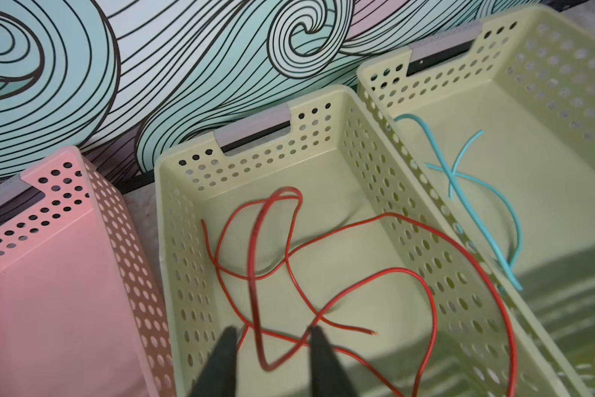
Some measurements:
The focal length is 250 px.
Input: Which half of the frame is the better place to drop a tool that must not touch the part of the pink basket at column 30, row 340, right or left?
Output: Right.
Input: To centre the pink basket at column 30, row 340 in the photo, should the camera be panned left or right?
Output: Left.
Input: To set a sponge in the same half of the image as the part of the outer green basket at column 540, row 86, should the robot put it in the right or left half?
Output: Right.
